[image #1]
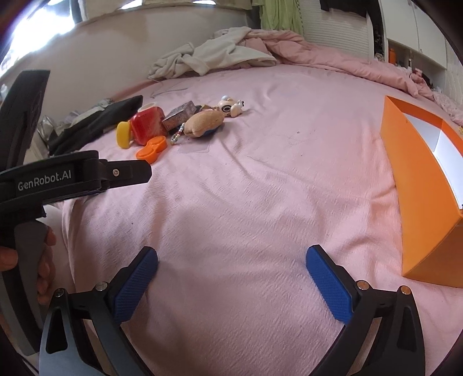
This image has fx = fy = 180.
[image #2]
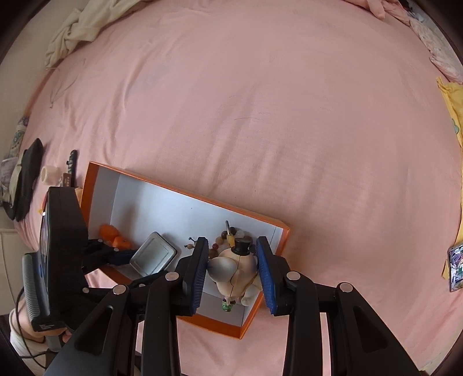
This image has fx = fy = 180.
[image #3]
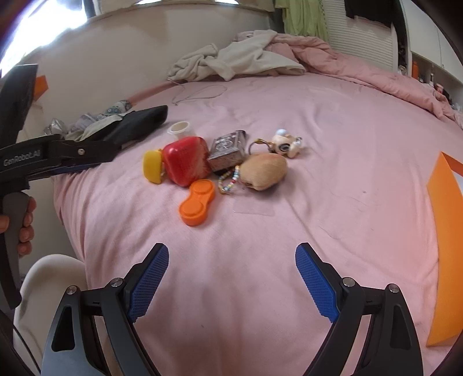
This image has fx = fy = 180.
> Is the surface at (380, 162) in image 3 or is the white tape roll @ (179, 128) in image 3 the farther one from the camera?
the white tape roll @ (179, 128) in image 3
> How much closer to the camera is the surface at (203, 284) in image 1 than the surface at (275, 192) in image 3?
9.3cm
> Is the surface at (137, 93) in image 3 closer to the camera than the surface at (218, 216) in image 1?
nope
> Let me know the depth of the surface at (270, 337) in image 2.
about 19.2cm
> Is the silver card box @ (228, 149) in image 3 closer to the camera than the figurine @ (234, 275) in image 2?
nope
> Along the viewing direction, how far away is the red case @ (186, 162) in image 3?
about 19.9cm
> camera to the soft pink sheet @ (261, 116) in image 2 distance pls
about 21.4cm
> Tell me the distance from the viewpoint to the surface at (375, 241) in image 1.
about 9.4cm
